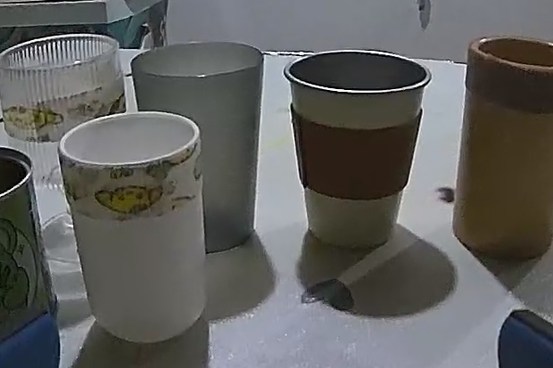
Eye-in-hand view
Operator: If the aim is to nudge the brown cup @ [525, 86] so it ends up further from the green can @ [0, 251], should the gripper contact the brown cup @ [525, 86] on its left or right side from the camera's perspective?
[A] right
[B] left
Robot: [B]
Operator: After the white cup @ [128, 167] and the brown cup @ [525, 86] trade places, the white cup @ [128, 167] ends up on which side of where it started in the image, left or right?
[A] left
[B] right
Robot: [B]
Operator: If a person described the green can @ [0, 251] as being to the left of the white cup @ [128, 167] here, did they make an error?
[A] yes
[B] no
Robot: [B]
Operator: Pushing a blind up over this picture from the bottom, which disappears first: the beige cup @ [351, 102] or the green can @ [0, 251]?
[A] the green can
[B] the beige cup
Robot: [A]
